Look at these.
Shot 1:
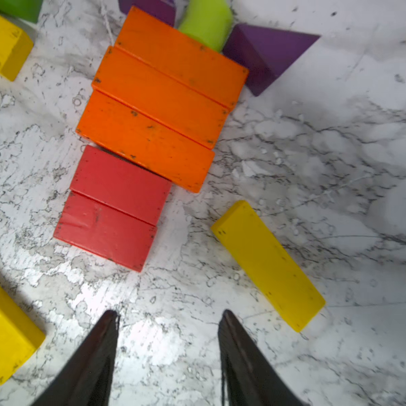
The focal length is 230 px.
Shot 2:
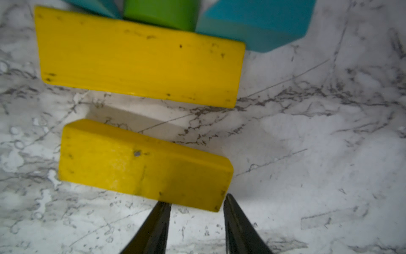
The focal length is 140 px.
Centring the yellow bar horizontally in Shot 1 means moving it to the left.
